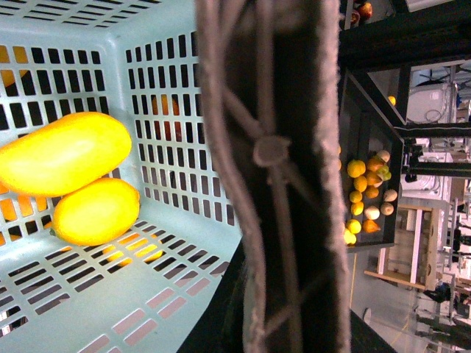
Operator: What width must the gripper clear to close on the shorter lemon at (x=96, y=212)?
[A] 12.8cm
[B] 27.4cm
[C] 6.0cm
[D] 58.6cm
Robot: C
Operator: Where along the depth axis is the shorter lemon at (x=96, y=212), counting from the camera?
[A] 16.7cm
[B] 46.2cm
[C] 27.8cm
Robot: C
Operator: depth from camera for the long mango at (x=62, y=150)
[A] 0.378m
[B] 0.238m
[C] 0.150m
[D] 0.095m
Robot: B
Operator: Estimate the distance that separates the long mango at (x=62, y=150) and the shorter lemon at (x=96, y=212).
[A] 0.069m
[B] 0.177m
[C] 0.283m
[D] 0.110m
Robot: A
